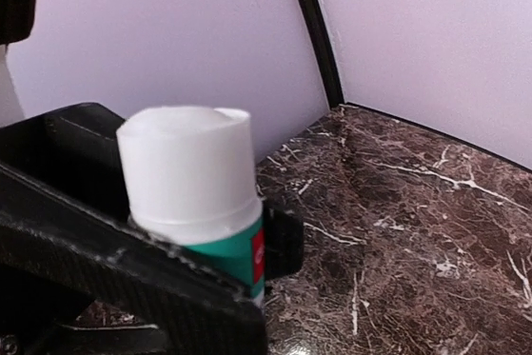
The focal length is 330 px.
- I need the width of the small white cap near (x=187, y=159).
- Approximately 0.022 m
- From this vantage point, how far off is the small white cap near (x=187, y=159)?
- Approximately 0.049 m
